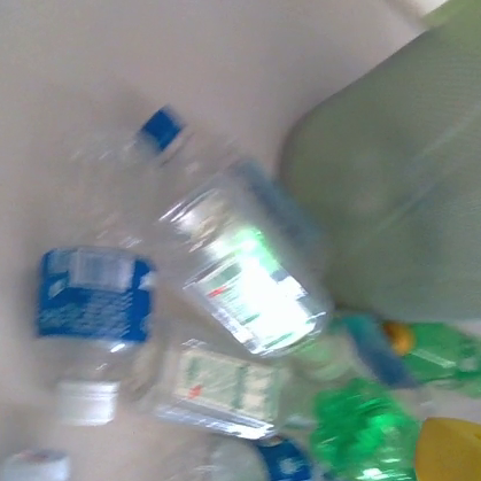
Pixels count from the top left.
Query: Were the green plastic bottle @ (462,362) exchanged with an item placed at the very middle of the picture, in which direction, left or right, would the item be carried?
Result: right
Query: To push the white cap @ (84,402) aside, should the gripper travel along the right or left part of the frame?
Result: left
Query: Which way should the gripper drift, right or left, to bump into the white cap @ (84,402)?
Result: left
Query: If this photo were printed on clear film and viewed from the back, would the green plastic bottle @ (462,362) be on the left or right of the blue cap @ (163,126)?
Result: left
